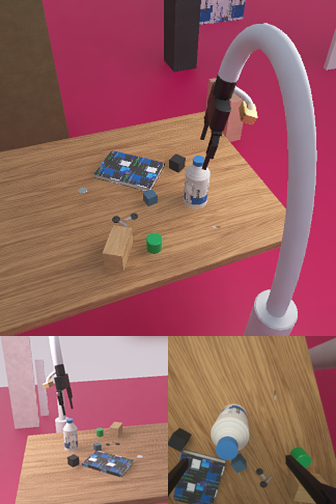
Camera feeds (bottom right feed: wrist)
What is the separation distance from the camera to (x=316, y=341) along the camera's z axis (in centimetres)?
83.1

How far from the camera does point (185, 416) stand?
0.293m

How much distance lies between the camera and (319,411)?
0.318m

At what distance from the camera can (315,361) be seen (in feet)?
1.528

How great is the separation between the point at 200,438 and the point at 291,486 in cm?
27.4

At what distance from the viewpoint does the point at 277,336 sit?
10.06 inches

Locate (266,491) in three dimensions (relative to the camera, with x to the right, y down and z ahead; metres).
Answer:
(0.042, 0.217, 0.391)

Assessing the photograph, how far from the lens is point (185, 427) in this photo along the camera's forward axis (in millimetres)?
303

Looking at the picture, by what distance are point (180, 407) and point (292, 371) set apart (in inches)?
10.94

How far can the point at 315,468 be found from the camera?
0.374 meters

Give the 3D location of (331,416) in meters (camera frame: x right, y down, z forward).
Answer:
(0.595, -0.032, 1.013)

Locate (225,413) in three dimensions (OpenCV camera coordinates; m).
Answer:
(-0.051, -0.013, 0.223)

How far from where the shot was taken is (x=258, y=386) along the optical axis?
28.5 centimetres

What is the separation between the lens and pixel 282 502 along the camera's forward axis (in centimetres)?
40.9

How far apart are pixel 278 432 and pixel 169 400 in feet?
0.939
